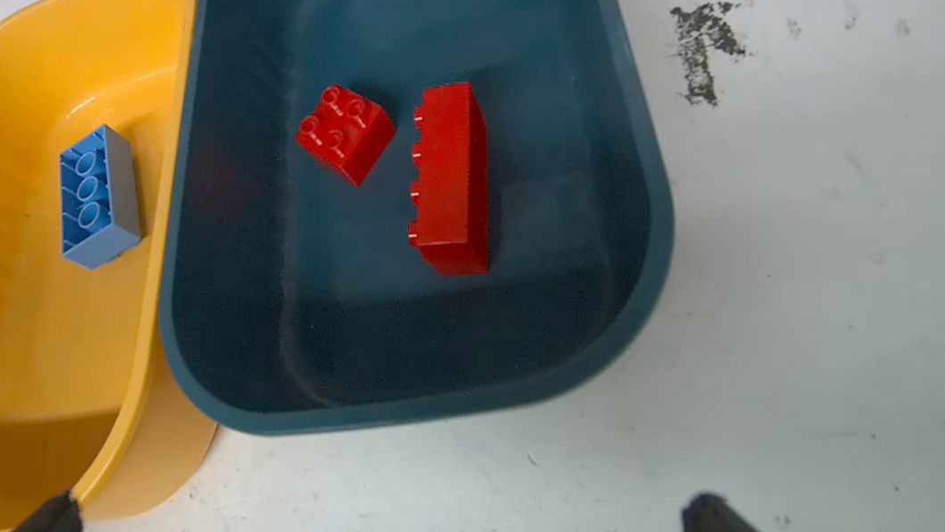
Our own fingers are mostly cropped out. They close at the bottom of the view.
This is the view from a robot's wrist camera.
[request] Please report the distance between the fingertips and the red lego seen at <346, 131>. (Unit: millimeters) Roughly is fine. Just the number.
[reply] 185
